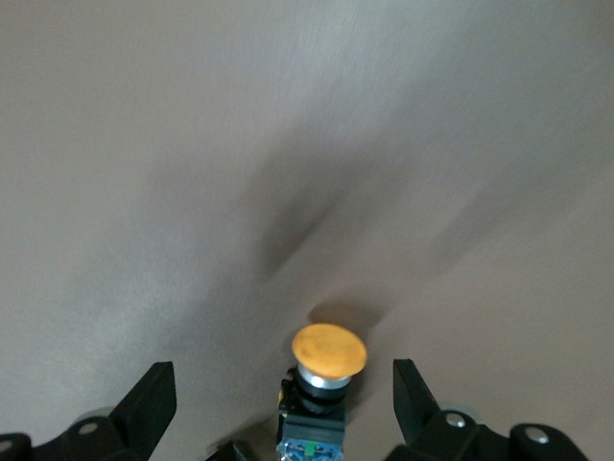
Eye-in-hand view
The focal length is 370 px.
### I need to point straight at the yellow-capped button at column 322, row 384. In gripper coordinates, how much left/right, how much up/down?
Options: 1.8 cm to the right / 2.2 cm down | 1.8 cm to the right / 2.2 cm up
1.8 cm to the right / 2.2 cm down

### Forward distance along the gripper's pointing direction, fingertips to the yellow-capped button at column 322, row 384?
2.4 cm

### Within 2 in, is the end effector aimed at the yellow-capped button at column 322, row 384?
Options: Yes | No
Yes

